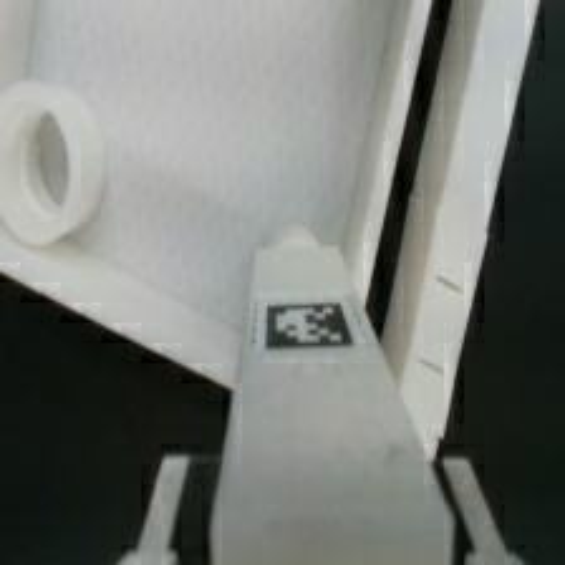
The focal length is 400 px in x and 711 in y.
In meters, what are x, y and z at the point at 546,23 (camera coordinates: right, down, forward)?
(0.115, -0.063, 0.176)

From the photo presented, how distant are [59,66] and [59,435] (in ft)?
0.31

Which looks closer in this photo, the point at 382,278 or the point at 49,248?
the point at 49,248

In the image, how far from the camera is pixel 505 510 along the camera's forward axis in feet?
0.67

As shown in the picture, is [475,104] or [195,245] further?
[195,245]

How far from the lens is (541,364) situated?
19.5 centimetres

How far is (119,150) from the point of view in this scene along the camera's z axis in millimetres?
172

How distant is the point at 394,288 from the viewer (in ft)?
0.59

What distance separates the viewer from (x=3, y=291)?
0.18m

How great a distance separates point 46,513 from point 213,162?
4.89 inches

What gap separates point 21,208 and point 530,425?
0.777 ft

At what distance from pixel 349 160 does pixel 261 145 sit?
0.04 metres

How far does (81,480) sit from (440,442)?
6.80 inches

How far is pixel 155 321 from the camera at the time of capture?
0.522 feet

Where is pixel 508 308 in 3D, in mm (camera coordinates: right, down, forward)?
(106, 8, 190)

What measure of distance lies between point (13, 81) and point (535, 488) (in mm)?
263

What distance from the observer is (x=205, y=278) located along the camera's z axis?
180 millimetres

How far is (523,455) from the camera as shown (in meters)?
0.20

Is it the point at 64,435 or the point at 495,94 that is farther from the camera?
the point at 64,435

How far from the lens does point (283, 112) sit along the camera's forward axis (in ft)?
0.57

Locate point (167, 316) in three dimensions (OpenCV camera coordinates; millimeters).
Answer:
(-50, 9, 166)
